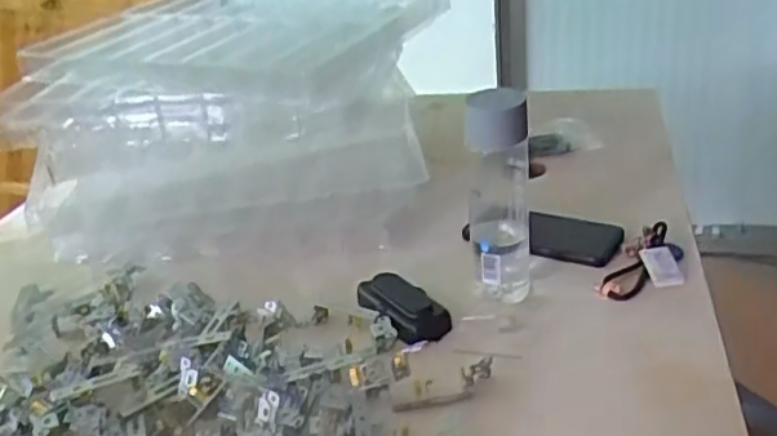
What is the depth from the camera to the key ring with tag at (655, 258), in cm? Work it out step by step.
Edges: (666, 222), (602, 296)
True size across the view: about 9.8 cm
Size in pixels = sqrt((666 - 602)^2 + (296 - 222)^2) = 98 px
Focal length: about 740 px
Distance from the camera = focal length * true size / size in pixels = 740 * 9.8 / 98 = 74.0 cm
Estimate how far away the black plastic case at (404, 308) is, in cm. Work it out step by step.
Edges: (369, 279), (440, 339)
True size across the view: about 8.9 cm
Size in pixels = sqrt((440 - 369)^2 + (339 - 279)^2) = 93 px
Distance from the camera = focal length * true size / size in pixels = 740 * 8.9 / 93 = 70.8 cm
